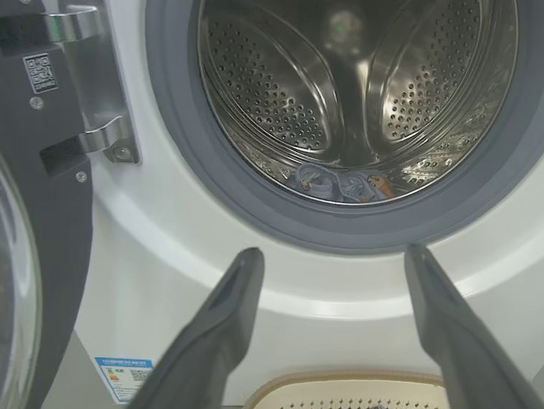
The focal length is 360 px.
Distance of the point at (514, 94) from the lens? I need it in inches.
Estimated at 10.9 in.
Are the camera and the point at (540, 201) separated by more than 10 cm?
Yes
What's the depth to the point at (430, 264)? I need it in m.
About 0.084 m.
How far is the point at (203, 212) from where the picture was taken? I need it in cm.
Estimated at 34.2 cm.
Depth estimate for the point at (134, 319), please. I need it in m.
That's 0.403 m.
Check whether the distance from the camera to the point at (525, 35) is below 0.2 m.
No
